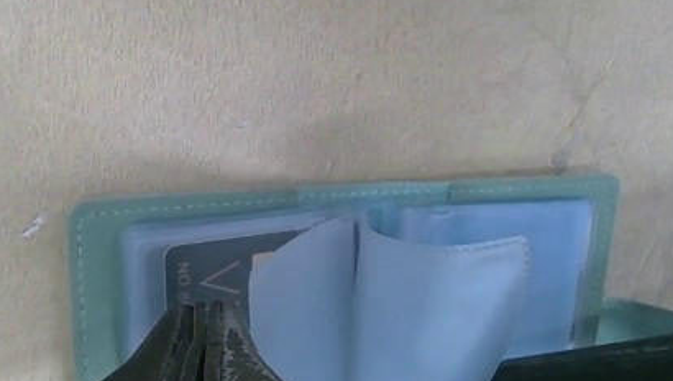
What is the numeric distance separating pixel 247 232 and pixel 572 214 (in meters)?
0.103

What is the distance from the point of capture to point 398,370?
0.634 feet

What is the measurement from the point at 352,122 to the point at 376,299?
0.155 ft

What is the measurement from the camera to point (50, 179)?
0.153 m

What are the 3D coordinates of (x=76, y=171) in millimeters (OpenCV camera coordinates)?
(-60, -4, 156)

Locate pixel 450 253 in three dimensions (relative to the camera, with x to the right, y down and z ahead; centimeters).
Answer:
(2.9, 1.7, 19.1)

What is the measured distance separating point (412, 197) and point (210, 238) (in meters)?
0.057

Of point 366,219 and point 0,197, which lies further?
point 366,219

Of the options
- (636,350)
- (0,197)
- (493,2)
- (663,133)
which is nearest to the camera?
(0,197)

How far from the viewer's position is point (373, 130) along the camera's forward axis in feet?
0.621

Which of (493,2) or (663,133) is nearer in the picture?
(493,2)

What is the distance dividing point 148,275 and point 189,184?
0.94 inches

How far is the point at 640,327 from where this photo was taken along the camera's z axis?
235 mm

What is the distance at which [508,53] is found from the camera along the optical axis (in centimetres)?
20.4

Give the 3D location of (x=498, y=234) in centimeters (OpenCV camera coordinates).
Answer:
(4.5, 1.2, 20.7)

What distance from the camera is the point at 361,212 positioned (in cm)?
18.8

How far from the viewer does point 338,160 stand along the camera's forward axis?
0.186 metres

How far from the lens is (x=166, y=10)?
0.159 meters

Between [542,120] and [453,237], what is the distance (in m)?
0.045

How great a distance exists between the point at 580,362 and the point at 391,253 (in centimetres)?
5.1

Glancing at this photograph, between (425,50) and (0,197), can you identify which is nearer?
(0,197)

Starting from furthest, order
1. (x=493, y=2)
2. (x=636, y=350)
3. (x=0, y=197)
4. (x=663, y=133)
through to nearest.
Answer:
(x=663, y=133) → (x=493, y=2) → (x=636, y=350) → (x=0, y=197)

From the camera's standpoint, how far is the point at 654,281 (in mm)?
250
